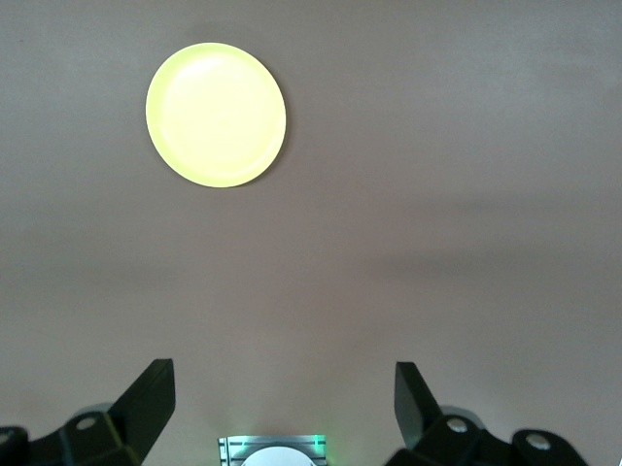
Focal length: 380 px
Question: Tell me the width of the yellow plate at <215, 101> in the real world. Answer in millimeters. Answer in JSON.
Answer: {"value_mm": 184}

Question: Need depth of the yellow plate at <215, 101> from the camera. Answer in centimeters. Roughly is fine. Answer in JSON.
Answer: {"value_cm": 50}

